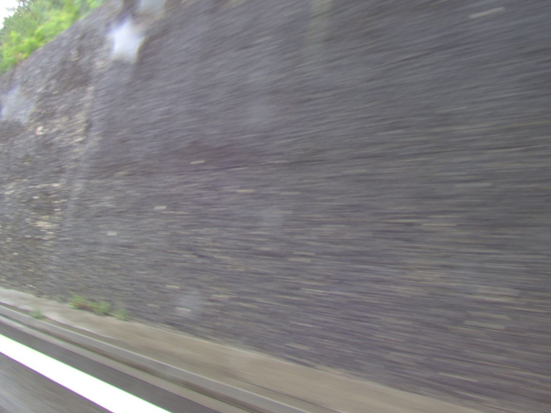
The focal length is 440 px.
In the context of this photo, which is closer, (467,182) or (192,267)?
(467,182)

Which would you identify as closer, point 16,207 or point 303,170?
point 303,170

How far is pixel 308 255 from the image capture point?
14.6 ft

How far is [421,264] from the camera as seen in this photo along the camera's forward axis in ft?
12.6

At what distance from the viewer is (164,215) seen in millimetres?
6146

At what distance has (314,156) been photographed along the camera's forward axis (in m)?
4.74

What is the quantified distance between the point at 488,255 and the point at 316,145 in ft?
6.47

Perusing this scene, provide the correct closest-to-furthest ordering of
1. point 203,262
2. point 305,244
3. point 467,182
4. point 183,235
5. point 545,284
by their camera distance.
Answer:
1. point 545,284
2. point 467,182
3. point 305,244
4. point 203,262
5. point 183,235

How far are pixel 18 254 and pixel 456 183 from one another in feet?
28.1

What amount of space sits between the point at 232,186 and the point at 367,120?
1.78 m

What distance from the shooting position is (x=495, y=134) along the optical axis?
369 centimetres

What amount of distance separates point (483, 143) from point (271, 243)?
87.0 inches

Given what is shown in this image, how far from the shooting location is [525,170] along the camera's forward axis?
348 cm

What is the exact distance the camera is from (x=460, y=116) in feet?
12.6

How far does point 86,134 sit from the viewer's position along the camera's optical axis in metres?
8.12

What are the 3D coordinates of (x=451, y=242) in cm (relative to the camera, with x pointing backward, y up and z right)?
(-370, -29, 140)

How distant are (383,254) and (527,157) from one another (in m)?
1.29

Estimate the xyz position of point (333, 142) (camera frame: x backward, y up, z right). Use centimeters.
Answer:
(-457, 63, 58)

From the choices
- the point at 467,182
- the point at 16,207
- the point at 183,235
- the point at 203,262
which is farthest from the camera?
the point at 16,207

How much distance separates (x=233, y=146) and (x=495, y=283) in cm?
326

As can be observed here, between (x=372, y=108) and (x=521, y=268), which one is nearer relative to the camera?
(x=521, y=268)

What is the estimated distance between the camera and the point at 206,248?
528 centimetres

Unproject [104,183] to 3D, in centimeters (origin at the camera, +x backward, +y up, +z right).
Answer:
(-711, 38, -288)
